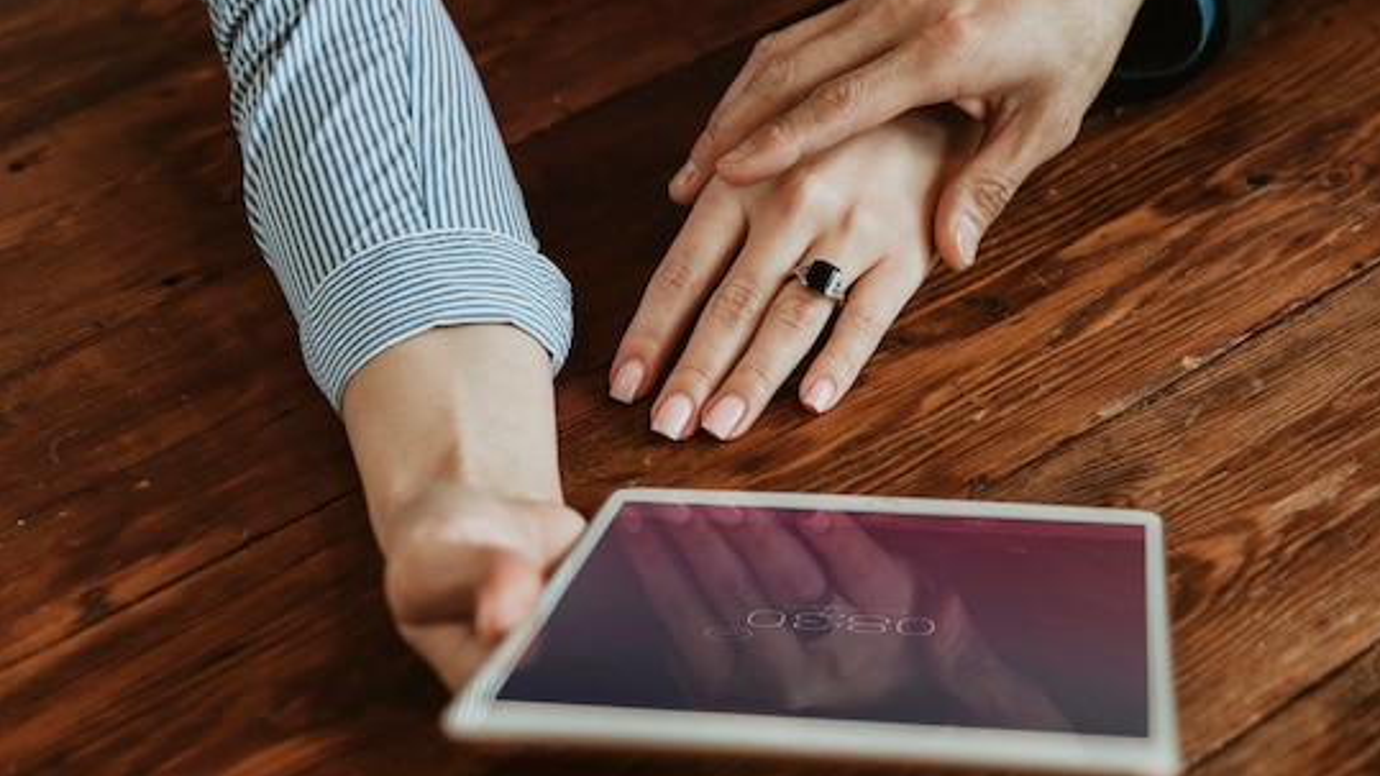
[request] Longest visible extent of the shirt cuff near column 431, row 300?
[reply] It's about 107 mm long.
[request] Is it the shirt cuff near column 431, row 300 or the tablet near column 848, row 633 that's farther from the camera?
[reply] Farther: the shirt cuff
[request] How long is the tablet near column 848, row 633 please?
[reply] around 231 mm
